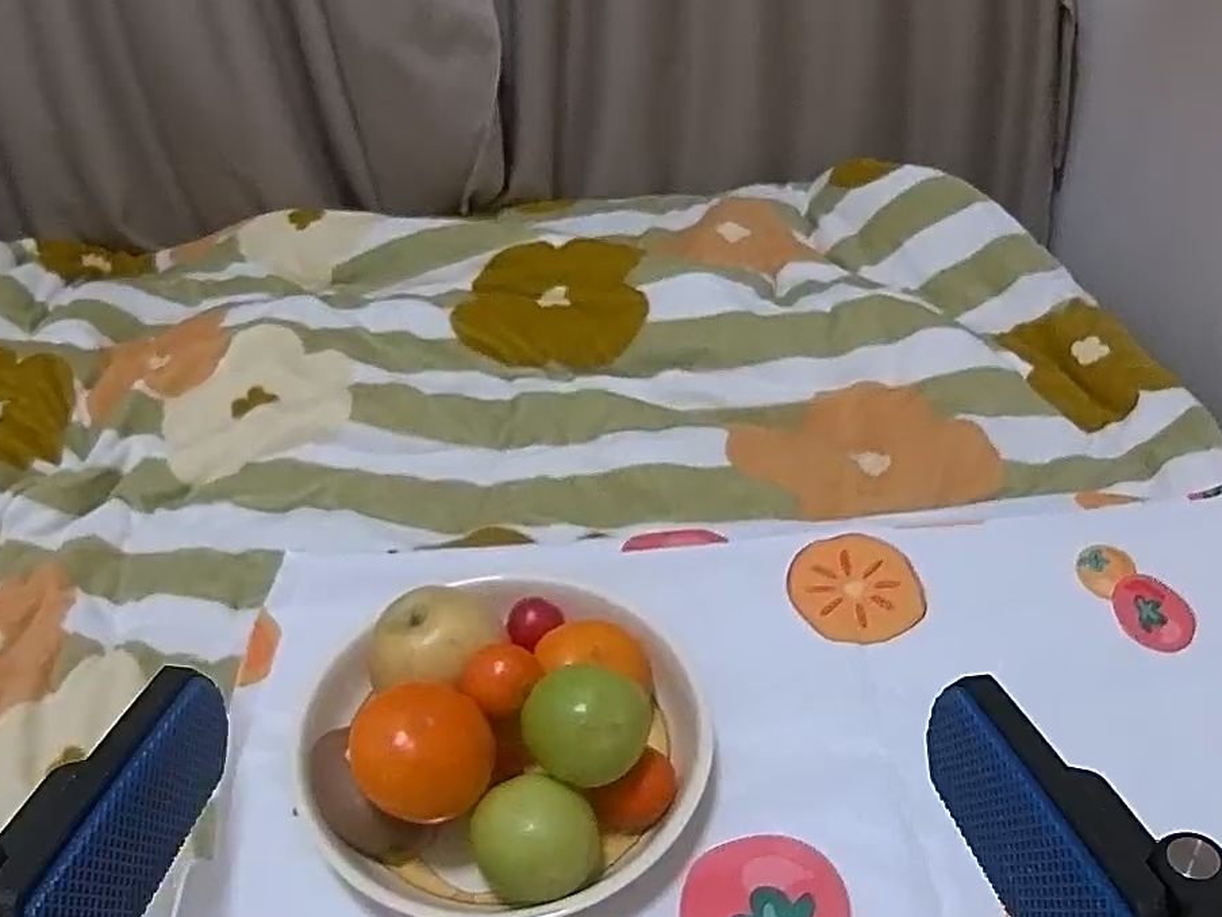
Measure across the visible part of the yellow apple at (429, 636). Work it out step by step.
Physical size ≈ 6.3 cm
Opposite edges: (369, 641), (502, 631)
Size in pixels = sqrt((502 - 369)^2 + (641 - 631)^2) = 133 px
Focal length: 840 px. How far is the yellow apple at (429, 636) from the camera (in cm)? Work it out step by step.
Depth = focal length * physical size / size in pixels = 840 * 6.3 / 133 = 39.8 cm
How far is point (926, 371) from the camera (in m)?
0.878
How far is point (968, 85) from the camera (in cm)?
128.3
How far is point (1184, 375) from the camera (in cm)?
105.0
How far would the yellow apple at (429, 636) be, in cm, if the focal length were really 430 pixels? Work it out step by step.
Depth = focal length * physical size / size in pixels = 430 * 6.3 / 133 = 20.4 cm
